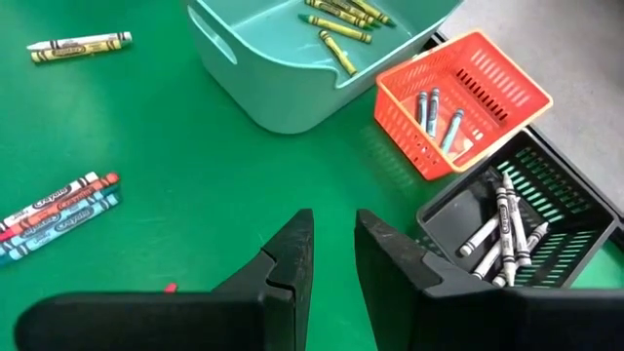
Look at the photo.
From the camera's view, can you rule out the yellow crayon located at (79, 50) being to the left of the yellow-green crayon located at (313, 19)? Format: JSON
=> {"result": "no"}
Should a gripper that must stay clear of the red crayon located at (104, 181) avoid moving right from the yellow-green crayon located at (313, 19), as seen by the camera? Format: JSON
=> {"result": "no"}
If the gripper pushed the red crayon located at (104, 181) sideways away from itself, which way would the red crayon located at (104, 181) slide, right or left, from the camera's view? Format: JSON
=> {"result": "left"}
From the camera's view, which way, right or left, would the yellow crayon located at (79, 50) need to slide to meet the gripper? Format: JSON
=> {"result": "right"}
